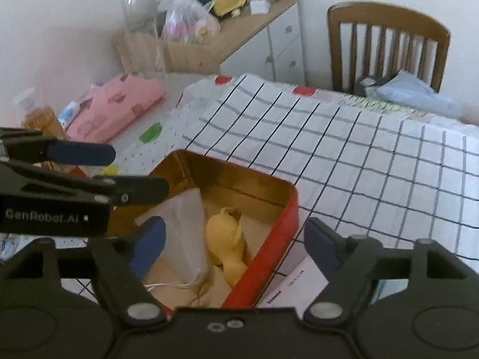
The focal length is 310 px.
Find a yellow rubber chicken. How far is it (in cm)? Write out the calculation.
Location: (228, 241)
Edge pixels: (208, 252), (246, 243)
Span in the image = √((246 − 208)² + (252 − 243)²) = 39 px
Real span ≈ 4.3 cm
Depth = focal length × real span ÷ span in the image = 310 × 4.3 ÷ 39 = 34.2 cm
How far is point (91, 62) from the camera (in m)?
0.778
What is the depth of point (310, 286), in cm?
27.4
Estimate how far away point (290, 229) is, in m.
0.328
